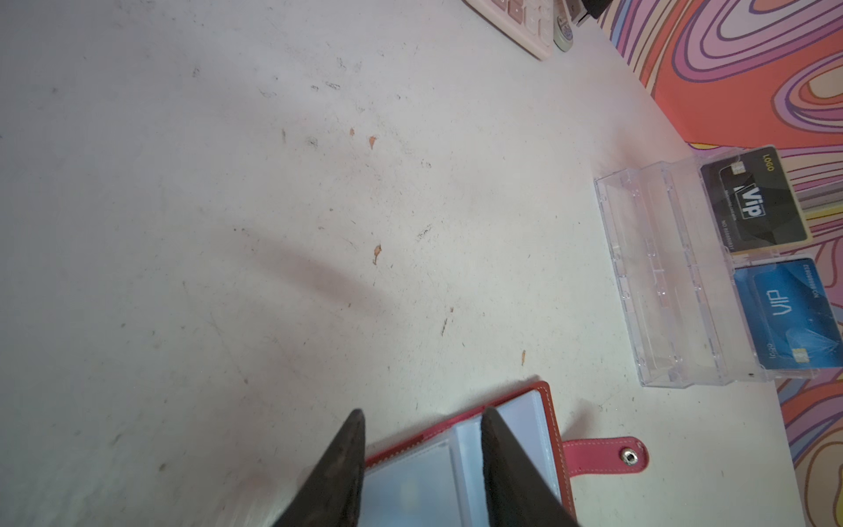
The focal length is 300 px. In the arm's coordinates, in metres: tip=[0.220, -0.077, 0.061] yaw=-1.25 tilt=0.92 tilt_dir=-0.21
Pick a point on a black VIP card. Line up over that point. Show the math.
Black VIP card: pixel (747, 187)
Spot straight below the gripper: (358, 407)
Offset right in the picture ≈ 0.325 m
Offset up in the picture ≈ 0.156 m
Picture right, in the arm's axes = (cos(yaw), sin(yaw)) = (cos(-1.25), sin(-1.25)) = (0.315, -0.949)
Picture up, in the arm's axes = (-sin(yaw), cos(yaw)) = (0.949, 0.315)
Move = offset right * picture right + offset up * picture up = 0.325 * (0.315, -0.949) + 0.156 * (0.949, 0.315) = (0.250, -0.259) m
Target = tip + move = (0.220, -0.077) + (0.250, -0.259) = (0.470, -0.336) m
Distance to move = sqrt(0.250^2 + (-0.259)^2) = 0.360 m
Lined up before the move (within 0.02 m)? 0.360 >= 0.02, so no
